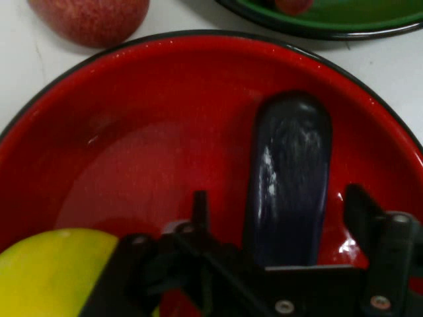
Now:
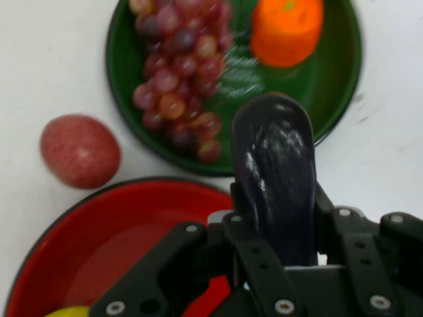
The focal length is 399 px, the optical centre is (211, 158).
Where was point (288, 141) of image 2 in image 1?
moved
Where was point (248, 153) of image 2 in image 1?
moved
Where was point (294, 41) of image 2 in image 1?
out of view
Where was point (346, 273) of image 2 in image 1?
on the gripper
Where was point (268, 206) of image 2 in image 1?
moved
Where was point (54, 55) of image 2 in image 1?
out of view
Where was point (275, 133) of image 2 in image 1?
moved
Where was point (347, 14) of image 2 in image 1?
out of view
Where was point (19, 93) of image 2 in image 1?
out of view
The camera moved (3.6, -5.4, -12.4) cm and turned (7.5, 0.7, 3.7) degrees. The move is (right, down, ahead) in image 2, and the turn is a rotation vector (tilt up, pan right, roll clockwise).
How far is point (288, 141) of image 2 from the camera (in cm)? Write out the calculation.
Match in image 1: it moved, so can't triangulate
Depth: about 16.8 cm
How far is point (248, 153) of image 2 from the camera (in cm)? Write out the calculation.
Match in image 1: it moved, so can't triangulate
Depth: about 16.8 cm
